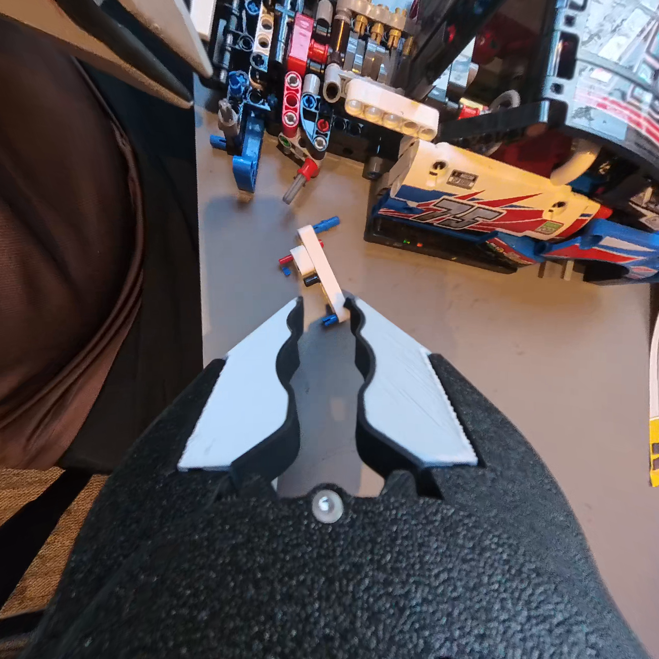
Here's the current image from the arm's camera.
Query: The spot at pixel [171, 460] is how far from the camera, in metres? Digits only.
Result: 0.063
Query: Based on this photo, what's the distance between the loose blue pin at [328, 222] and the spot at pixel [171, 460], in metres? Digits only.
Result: 0.129
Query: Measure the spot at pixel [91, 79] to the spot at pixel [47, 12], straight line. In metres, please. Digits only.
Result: 0.153
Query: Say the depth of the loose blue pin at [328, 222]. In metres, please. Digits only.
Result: 0.151
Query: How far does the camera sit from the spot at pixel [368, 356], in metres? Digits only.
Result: 0.101
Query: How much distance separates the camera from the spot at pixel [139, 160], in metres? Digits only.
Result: 0.206
